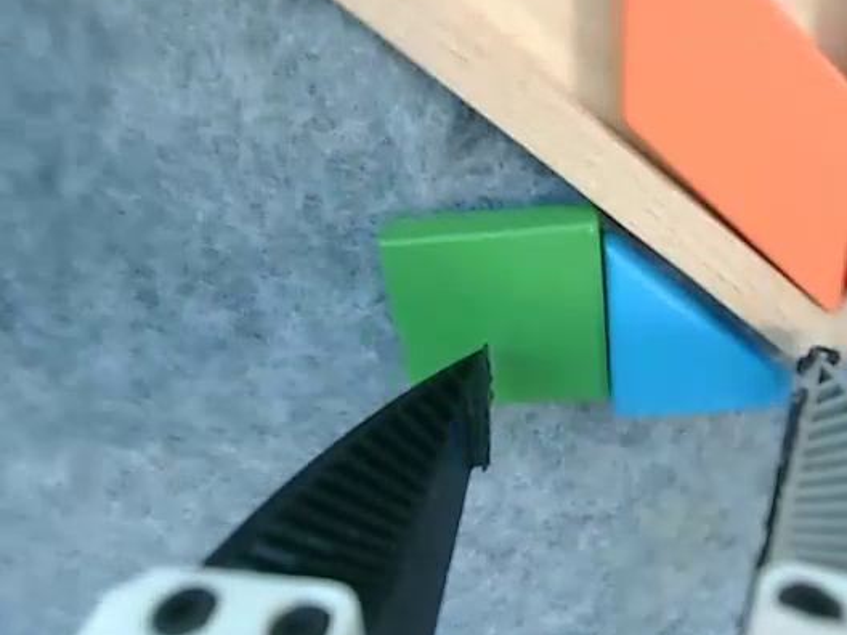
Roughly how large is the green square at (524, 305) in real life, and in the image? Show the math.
Physical size ≈ 3.5 cm
Edge pixels: (391, 315), (604, 300)
Size in the image = √((604 - 391)² + (315 - 300)²) = 214 px
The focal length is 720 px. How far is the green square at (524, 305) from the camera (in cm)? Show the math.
Distance = focal length × physical size / size in the image = 720 × 3.5 / 214 = 11.8 cm
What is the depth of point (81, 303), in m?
0.135
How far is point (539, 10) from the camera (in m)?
0.106
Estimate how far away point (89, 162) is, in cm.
12.2
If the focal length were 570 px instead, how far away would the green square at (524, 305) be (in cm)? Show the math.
Distance = focal length × physical size / size in the image = 570 × 3.5 / 214 = 9.3 cm
